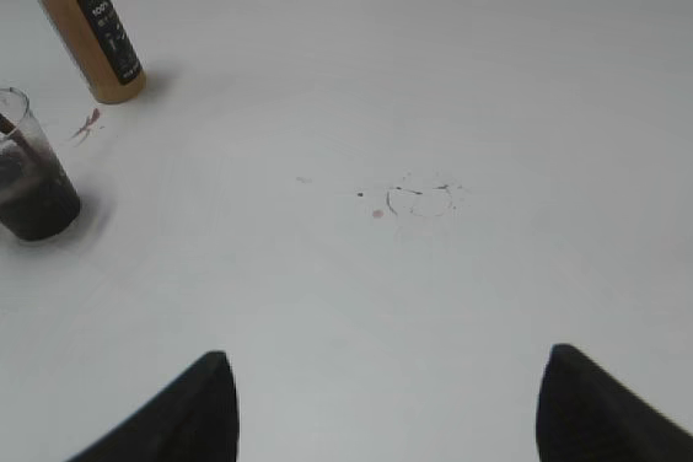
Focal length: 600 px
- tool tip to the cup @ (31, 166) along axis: 31.0 centimetres
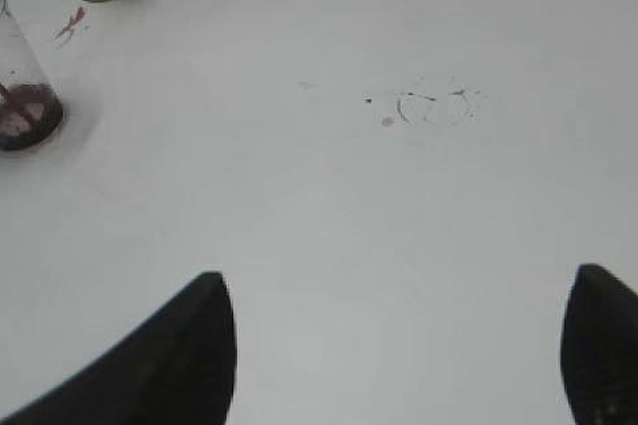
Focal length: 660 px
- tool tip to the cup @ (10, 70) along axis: 31.1 centimetres
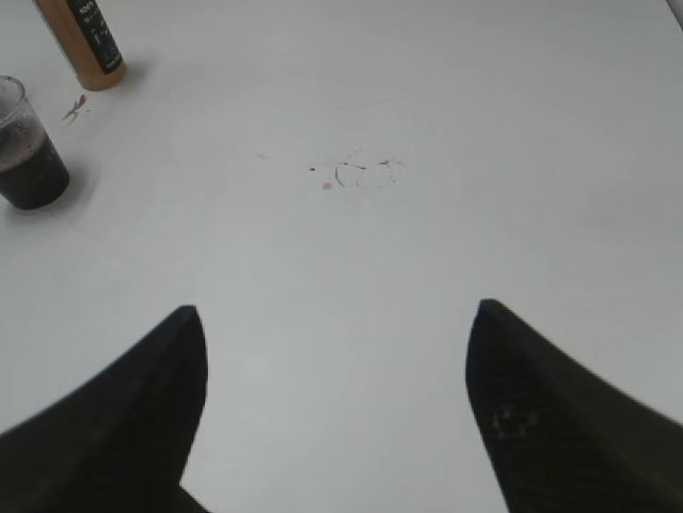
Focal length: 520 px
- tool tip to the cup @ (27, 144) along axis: 31.0 centimetres
